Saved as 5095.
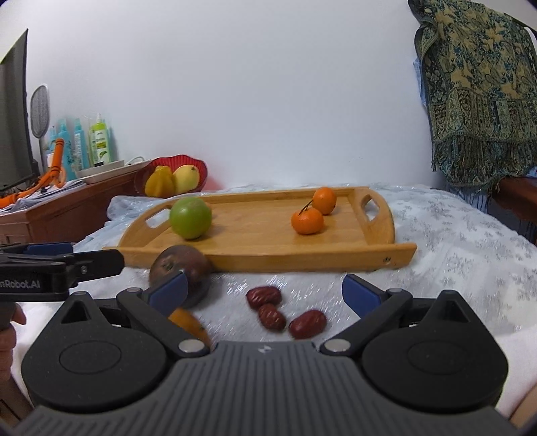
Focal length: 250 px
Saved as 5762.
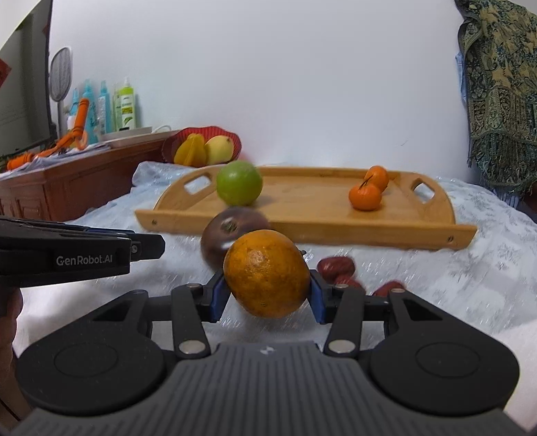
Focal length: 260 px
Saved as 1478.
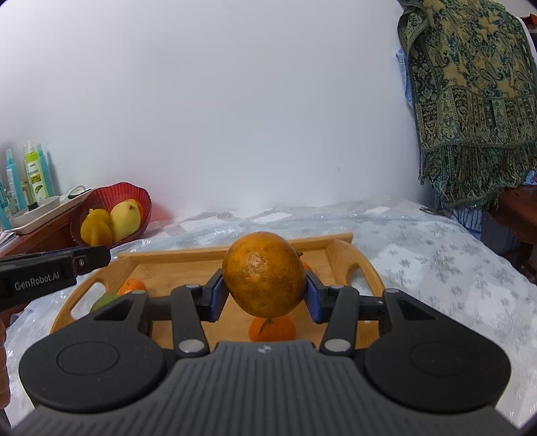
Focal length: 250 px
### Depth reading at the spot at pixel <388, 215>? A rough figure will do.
46 centimeters.

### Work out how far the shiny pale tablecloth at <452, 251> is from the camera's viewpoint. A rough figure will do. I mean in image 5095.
24 centimeters.

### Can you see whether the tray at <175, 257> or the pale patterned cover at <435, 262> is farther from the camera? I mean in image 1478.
The tray.

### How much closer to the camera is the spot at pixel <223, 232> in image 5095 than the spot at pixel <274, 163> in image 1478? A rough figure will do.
27 centimeters.

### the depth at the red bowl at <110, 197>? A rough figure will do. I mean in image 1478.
58 centimeters.

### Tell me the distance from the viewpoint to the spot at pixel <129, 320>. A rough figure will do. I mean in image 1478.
6 centimeters.

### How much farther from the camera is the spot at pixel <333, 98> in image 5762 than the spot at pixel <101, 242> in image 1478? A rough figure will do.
23 centimeters.

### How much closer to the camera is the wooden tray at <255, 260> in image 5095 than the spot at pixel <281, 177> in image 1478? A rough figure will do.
38 centimeters.

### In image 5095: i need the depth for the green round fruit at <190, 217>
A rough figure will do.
32 centimeters.

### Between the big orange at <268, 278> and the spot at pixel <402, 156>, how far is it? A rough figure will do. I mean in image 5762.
73 centimeters.

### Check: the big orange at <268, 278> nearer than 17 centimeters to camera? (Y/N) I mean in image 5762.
Y.

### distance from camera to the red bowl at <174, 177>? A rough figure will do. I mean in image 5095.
62 centimeters.

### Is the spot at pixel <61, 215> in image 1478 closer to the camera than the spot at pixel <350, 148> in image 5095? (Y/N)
Y.

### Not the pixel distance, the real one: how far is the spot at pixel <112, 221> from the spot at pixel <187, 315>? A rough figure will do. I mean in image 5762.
35 centimeters.

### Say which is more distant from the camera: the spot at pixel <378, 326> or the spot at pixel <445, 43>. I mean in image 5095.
The spot at pixel <445, 43>.

